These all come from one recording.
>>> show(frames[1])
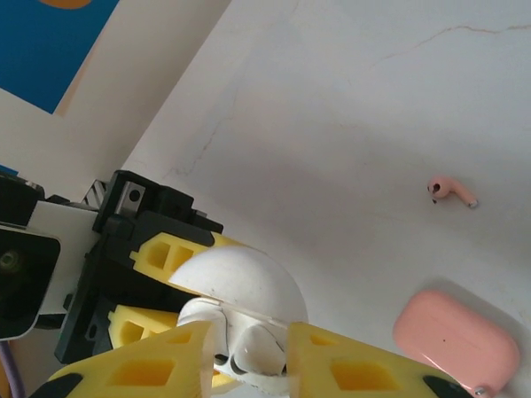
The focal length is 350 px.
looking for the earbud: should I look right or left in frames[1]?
right
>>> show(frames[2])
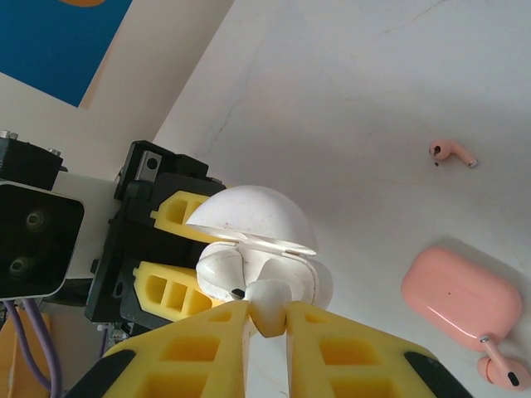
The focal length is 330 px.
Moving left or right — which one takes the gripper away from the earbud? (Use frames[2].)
left
